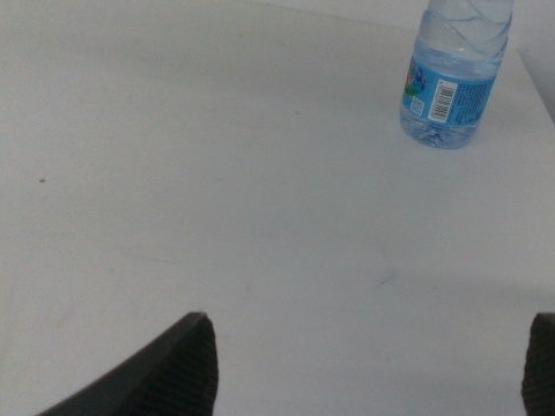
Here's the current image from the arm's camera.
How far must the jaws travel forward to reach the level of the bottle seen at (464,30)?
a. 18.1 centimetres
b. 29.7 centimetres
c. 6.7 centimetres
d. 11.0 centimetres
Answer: b
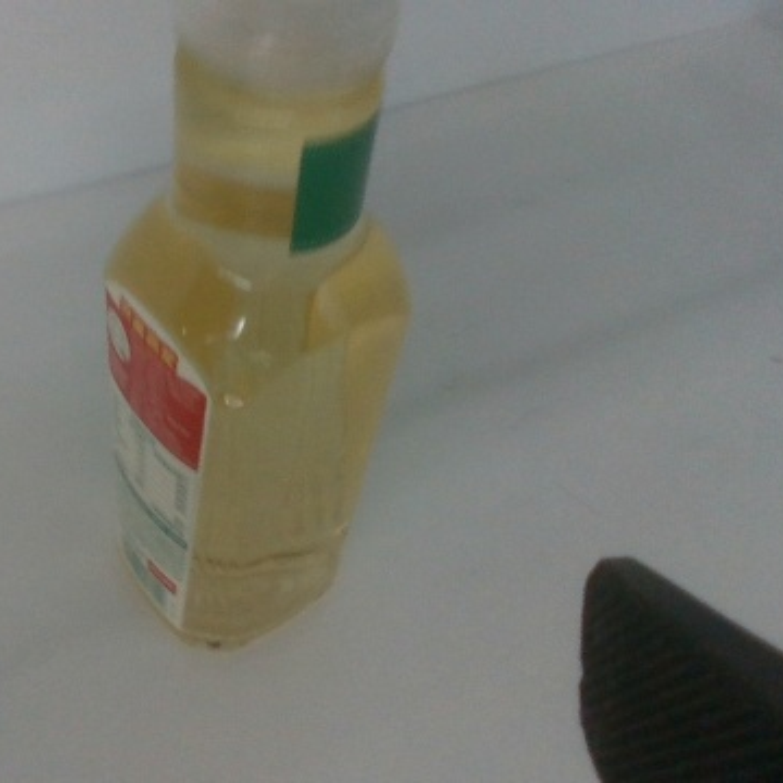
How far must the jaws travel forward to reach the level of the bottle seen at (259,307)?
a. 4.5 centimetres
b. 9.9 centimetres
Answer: b
